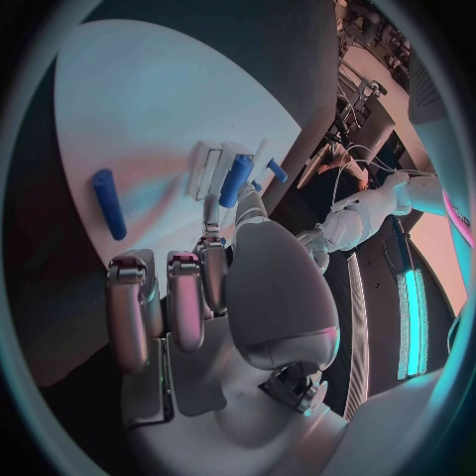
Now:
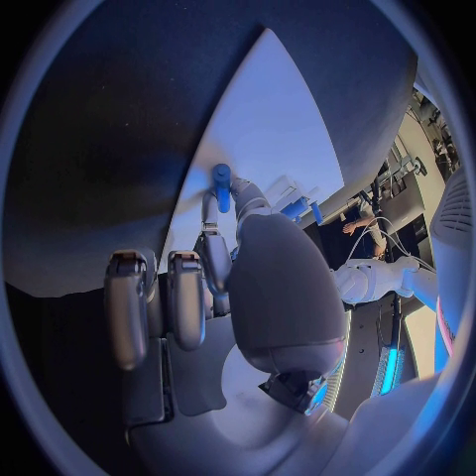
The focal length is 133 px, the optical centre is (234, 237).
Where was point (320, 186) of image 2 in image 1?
[269, 138]
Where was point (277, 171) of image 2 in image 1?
[183, 140]
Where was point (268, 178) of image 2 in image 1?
[179, 156]
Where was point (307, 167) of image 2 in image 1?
[229, 116]
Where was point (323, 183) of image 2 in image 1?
[271, 133]
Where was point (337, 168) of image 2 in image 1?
[278, 106]
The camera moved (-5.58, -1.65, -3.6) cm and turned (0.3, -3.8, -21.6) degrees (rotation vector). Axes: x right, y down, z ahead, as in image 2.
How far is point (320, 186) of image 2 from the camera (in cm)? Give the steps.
In image 1: (269, 138)
Lens distortion: too large to triangulate
Depth by eye ~ 21.9 cm
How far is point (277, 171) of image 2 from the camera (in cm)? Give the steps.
In image 1: (183, 140)
Lens distortion: too large to triangulate
Depth by eye ~ 13.4 cm
